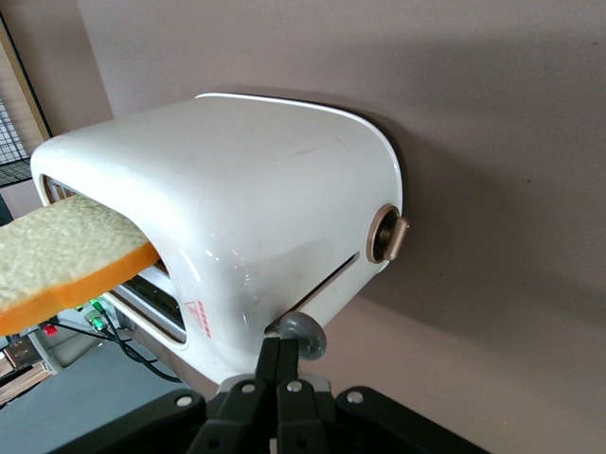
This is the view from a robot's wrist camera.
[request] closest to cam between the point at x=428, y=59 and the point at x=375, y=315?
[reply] The point at x=428, y=59
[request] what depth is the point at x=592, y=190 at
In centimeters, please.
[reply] Approx. 19.1 cm
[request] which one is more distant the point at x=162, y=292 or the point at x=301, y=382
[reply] The point at x=162, y=292
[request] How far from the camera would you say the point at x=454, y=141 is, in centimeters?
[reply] Approx. 22.4 cm
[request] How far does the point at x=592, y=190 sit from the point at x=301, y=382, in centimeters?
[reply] Approx. 18.5 cm
